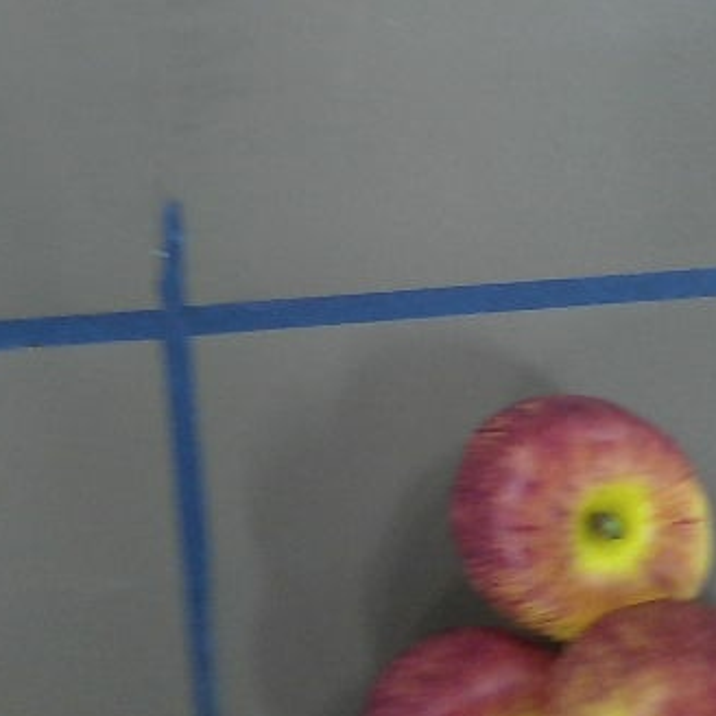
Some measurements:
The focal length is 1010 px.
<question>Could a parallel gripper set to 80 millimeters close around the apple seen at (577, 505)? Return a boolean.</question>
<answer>true</answer>
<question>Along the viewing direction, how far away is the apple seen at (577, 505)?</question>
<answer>approx. 270 millimeters</answer>
